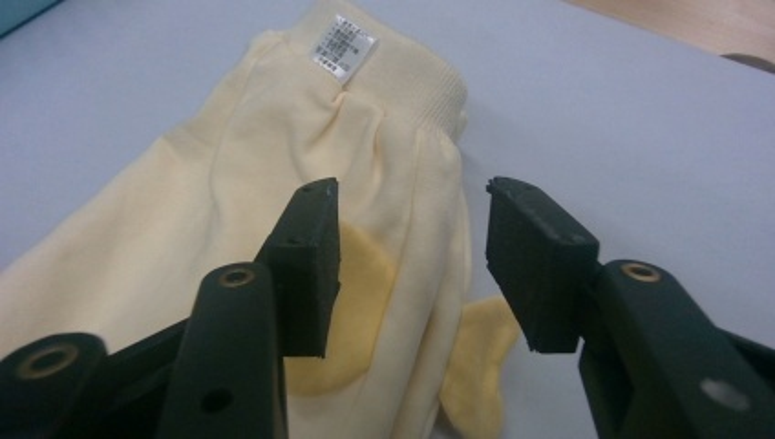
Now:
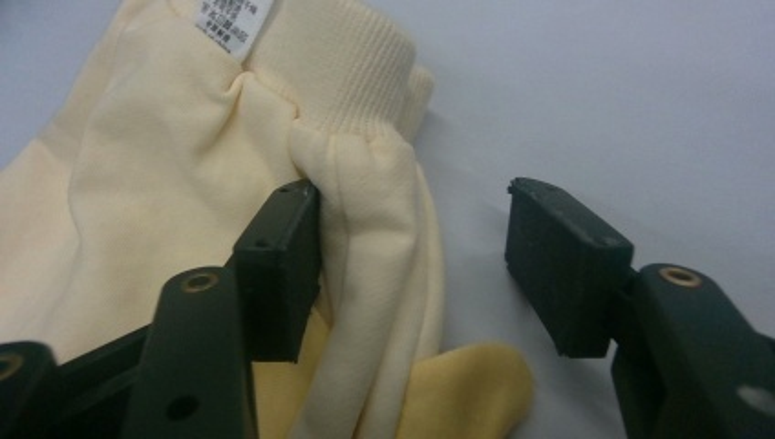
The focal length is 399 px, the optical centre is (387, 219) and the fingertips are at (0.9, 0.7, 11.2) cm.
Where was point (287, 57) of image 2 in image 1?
[380, 82]
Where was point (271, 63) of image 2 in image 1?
[367, 85]
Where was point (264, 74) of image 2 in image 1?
[360, 92]
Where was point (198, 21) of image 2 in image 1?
[312, 57]
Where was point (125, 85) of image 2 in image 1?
[256, 99]
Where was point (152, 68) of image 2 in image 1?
[276, 88]
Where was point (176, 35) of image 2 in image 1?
[295, 66]
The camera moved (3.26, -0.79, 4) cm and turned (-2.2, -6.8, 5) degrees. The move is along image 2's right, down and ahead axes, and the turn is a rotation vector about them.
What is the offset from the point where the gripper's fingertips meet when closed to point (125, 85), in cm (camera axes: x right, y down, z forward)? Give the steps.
Same point in image 1: (256, 99)
Lens distortion: small
Corrected for the turn = (256, 99) rotated by (2.2, 6.8, -5) degrees = (295, 96)
Parallax in x = 295 - 125 = 170 px
Pixels from centre = 295 - 387 = -92 px
Depth = (focal length * move right - pixels from centre * move ahead) / parallax = (399 * 3.26 - (-92) * 4) / 170 = (1300.74 - (-368)) / 170 = 1668.74 / 170 = 9.8 cm
Right of the camera = (x - centre x) * depth / focal length = (125 - 387) * 9.8 / 399 = -6.4 cm
Down from the camera = (y - centre y) * depth / focal length = (85 - 219) * 9.8 / 399 = -3.3 cm
Offset = (right, down, depth) - fingertips = (-6.4, -3.3, 9.8) - (0.9, 0.7, 11.2) = (-7.3, -4.0, -1.4) cm
Would the fingertips close on that exact spot? no
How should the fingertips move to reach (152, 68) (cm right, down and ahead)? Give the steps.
Same point in image 1: (276, 88)
Lens distortion: small
Corrected for the turn = (276, 88) rotated by (2.2, 6.8, -5) degrees = (313, 83)
Parallax in x = 313 - 152 = 161 px
Pixels from centre = 313 - 387 = -74 px
Depth = (focal length * move right - pixels from centre * move ahead) / parallax = (399 * 3.26 - (-74) * 4) / 161 = (1300.74 - (-296)) / 161 = 1596.74 / 161 = 9.9 cm
Right of the camera = (x - centre x) * depth / focal length = (152 - 387) * 9.9 / 399 = -5.8 cm
Down from the camera = (y - centre y) * depth / focal length = (68 - 219) * 9.9 / 399 = -3.7 cm
Offset = (right, down, depth) - fingertips = (-5.8, -3.7, 9.9) - (0.9, 0.7, 11.2) = (-6.7, -4.4, -1.3) cm
Would the fingertips close on that exact spot? no
